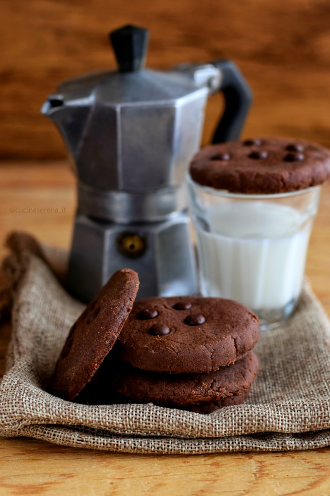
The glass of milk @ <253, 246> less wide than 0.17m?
yes

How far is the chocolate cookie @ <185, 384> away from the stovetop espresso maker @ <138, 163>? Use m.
The 3D distance between the chocolate cookie @ <185, 384> and the stovetop espresso maker @ <138, 163> comes to 0.152m.

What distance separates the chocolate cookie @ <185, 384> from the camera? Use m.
Looking through the camera, the chocolate cookie @ <185, 384> is about 0.422m away.

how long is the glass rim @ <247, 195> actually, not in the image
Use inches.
At its longest, the glass rim @ <247, 195> measures roughly 2.9in.

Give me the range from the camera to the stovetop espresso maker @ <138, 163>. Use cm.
From the lens, the stovetop espresso maker @ <138, 163> is about 51.9cm away.

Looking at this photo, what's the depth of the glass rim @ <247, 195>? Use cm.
The glass rim @ <247, 195> is at a depth of 48.0cm.

